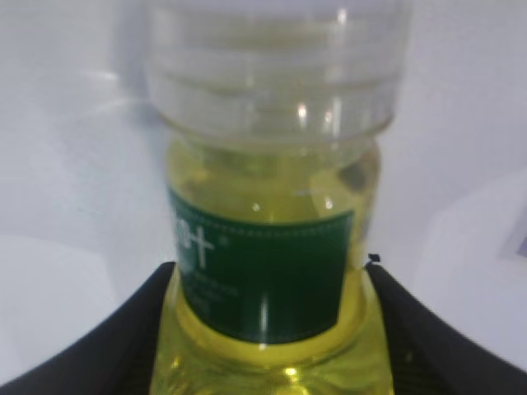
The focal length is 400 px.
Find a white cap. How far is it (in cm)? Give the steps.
Location: (251, 70)
Endpoints: (148, 71), (400, 71)
Apparent size = 400 − 148 = 252 px
Actual size ≈ 6.3 cm
Distance from the camera = focal length × actual size ÷ apparent size = 400 × 6.3 ÷ 252 = 10.0 cm
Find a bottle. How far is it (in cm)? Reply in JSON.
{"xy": [273, 92], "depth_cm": 10.4}
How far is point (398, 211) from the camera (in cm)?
13.0
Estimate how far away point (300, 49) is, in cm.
9.8
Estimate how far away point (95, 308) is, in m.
0.139
